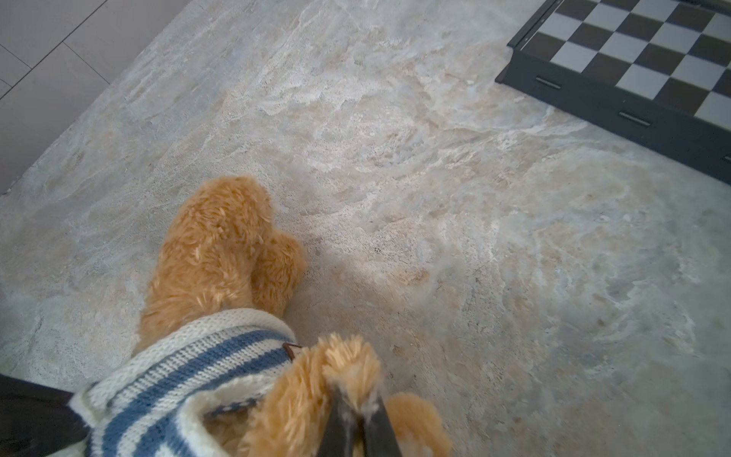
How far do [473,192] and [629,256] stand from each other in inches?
4.98

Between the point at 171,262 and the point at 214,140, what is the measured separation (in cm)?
24.3

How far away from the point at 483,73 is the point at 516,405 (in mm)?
310

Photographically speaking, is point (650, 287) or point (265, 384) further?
point (650, 287)

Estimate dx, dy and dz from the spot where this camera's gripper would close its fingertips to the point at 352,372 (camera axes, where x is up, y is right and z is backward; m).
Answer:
(0.011, 0.001, 0.009)

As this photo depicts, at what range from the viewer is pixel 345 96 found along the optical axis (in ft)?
1.038

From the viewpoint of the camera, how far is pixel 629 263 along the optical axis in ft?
0.668

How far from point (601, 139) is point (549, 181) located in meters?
0.064

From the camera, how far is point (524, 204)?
233 millimetres

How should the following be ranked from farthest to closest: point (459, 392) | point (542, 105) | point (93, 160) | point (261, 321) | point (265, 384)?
1. point (93, 160)
2. point (542, 105)
3. point (459, 392)
4. point (261, 321)
5. point (265, 384)

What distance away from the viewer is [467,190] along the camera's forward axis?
248mm

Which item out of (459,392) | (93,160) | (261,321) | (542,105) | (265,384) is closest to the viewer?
(265,384)

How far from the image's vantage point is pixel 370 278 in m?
0.237

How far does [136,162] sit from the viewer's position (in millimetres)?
346

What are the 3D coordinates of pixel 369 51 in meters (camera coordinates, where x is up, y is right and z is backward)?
(0.238, 0.023, -0.334)

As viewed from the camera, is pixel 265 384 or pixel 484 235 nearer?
pixel 265 384

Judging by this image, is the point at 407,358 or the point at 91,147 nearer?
the point at 407,358

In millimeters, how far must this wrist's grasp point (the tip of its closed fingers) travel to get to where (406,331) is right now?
132

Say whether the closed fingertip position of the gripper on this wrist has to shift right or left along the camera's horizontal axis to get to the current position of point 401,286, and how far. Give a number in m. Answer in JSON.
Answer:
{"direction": "right", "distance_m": 0.045}

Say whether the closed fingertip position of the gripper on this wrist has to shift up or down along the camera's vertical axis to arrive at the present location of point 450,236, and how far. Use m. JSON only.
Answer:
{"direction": "up", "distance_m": 0.058}

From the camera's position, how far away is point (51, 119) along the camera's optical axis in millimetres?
429

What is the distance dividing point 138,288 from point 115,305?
0.029m

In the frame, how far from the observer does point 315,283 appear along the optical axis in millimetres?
245

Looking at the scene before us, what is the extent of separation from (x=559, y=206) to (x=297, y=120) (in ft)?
0.953

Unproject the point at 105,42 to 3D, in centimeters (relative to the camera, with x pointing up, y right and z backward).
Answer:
(33.2, -42.6, -44.5)

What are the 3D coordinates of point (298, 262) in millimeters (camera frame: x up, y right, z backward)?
(-14, -47, -228)

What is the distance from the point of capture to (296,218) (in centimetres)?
27.2
